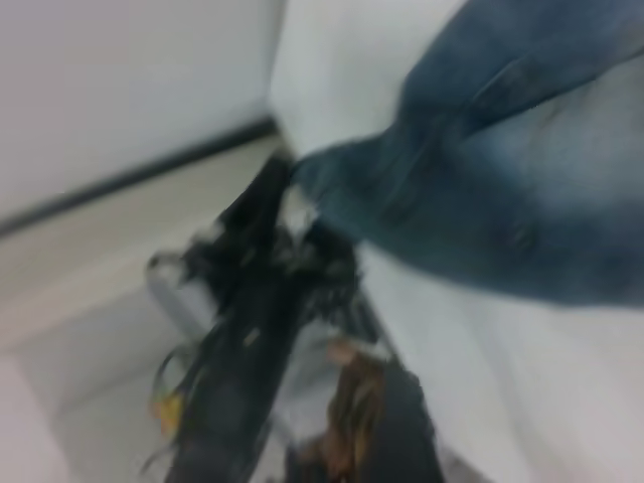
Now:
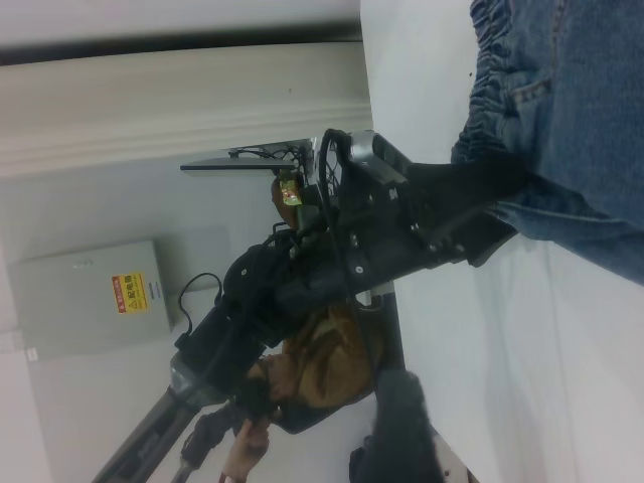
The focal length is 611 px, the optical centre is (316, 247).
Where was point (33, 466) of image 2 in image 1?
out of view
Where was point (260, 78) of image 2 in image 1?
[203, 190]
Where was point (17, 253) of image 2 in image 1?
[49, 414]
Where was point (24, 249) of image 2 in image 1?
[55, 408]
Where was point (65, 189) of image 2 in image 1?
[79, 338]
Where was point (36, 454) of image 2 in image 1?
out of view
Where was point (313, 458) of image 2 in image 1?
out of view
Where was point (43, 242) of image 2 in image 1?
[71, 395]
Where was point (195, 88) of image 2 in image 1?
[146, 217]
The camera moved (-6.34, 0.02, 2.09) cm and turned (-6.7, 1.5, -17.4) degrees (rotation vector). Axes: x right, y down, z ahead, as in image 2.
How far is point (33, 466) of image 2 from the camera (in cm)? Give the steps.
In image 1: out of view, so can't triangulate
Estimated depth: about 342.6 cm
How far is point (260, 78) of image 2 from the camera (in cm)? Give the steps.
In image 1: (203, 190)
Lens distortion: small
Without the rotation = (203, 190) rotated by (6.7, -1.5, 17.4) degrees = (218, 83)
Shift in x = 218 - 260 = -42 px
Pixels from centre = 218 - 316 = -98 px
Depth = (focal length * move right - pixels from centre * move ahead) / shift = (611 * (-6.34) - (-98) * 2.09) / (-42) = (-3873.74 - (-204.82)) / (-42) = -3668.92 / (-42) = 87.4 cm
